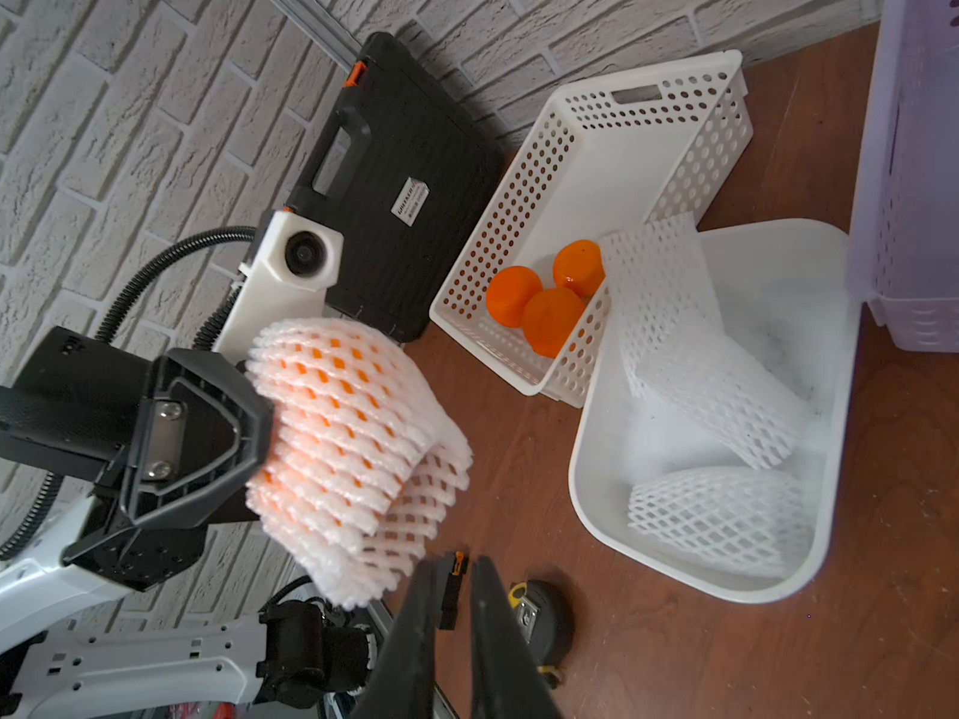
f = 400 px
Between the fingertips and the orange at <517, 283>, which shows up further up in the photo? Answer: In the photo, the orange at <517, 283> appears further up.
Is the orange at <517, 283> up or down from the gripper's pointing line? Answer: Shift down.
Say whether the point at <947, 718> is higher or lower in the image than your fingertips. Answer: The point at <947, 718> is lower in the image.
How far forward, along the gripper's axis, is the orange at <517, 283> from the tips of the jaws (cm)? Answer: Roughly 41 cm.
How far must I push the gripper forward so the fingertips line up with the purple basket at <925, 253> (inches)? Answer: 8 in forward.
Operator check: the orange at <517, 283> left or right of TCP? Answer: Easy: right.
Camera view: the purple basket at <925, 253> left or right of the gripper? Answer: Going by the photo, right.
